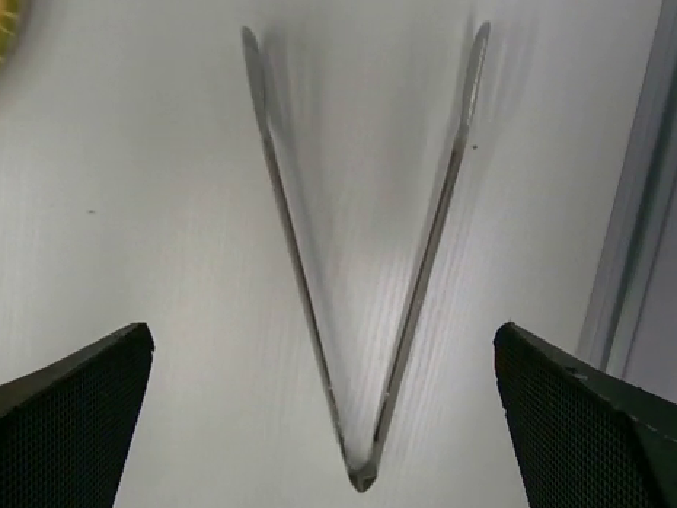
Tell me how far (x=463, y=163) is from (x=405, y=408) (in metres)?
0.153

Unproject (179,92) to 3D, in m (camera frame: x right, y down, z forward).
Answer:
(-0.092, -0.093, 0.329)

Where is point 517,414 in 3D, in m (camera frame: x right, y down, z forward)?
(0.043, 0.038, 0.136)

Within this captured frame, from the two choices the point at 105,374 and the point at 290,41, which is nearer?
the point at 105,374

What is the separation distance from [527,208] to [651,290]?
0.297 ft

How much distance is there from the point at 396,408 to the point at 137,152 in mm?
221

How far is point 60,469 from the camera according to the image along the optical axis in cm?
10.1

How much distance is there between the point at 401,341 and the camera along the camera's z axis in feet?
1.140

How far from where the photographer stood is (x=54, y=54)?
328 millimetres

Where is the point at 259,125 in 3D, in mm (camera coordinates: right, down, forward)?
(-45, -74, 330)

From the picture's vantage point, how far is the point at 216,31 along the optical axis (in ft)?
1.059

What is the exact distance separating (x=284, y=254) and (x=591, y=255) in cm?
18.2

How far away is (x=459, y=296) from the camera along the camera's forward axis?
0.342 m

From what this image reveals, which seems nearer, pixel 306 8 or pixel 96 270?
pixel 306 8

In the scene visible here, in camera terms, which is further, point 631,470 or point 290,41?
point 290,41

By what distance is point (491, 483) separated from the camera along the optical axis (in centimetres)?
36.1

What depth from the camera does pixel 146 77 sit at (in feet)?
1.076

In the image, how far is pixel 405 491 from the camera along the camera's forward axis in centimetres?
36.3

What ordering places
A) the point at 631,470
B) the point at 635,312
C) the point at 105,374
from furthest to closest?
the point at 635,312, the point at 105,374, the point at 631,470

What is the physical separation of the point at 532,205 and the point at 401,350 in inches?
4.54

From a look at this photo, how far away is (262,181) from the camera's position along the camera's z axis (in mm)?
336

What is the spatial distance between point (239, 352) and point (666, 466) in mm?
298

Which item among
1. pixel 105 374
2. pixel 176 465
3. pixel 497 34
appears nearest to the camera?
pixel 105 374
